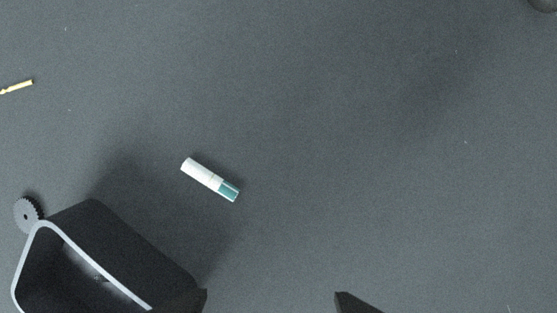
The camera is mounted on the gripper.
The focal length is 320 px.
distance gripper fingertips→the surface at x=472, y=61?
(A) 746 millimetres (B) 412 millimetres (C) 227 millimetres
(C)
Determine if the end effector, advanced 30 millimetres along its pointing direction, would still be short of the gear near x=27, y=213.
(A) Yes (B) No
(A)
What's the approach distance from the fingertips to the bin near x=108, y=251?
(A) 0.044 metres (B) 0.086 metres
(A)
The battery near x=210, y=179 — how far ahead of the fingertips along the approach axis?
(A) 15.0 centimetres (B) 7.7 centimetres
(B)
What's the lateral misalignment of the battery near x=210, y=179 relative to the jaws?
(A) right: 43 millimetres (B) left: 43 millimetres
(B)
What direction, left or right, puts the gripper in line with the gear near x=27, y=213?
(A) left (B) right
(A)
